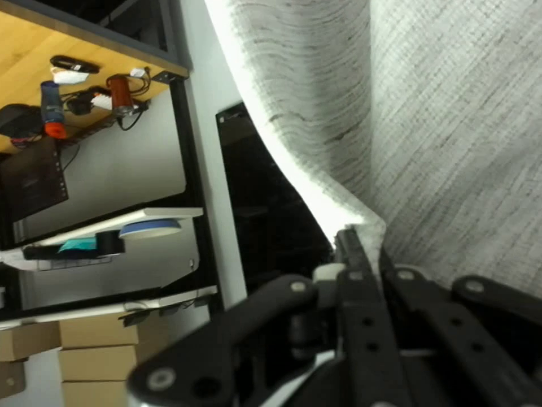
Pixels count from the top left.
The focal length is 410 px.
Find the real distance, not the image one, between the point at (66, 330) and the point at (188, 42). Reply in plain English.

roughly 1.46 m

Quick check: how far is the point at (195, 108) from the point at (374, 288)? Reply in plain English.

Straight line: 2.01 m.

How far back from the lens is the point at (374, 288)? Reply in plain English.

The camera is 0.12 m from the point at (374, 288).

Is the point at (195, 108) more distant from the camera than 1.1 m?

yes

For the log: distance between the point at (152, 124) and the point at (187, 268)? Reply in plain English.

I'd say 0.78 m.

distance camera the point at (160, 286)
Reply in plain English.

2.02 m, roughly.

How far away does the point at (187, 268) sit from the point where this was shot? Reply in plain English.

It's 1.91 m away.

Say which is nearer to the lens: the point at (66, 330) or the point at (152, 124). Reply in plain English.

Pretty sure it's the point at (66, 330).

